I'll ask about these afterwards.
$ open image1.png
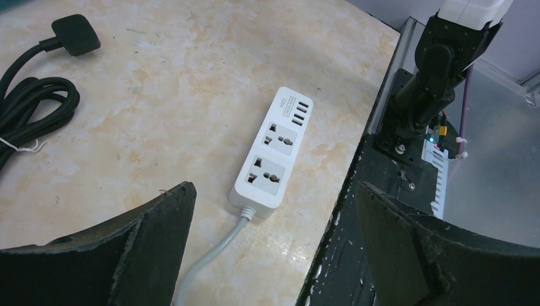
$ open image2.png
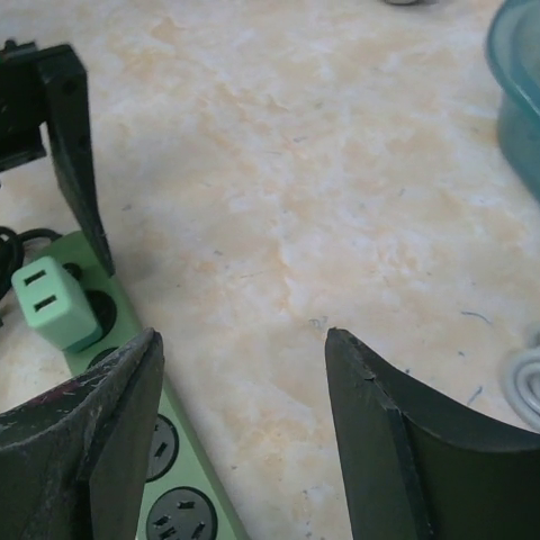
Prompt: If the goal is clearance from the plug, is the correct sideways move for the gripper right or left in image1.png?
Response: right

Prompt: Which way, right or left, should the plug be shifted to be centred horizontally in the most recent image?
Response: right

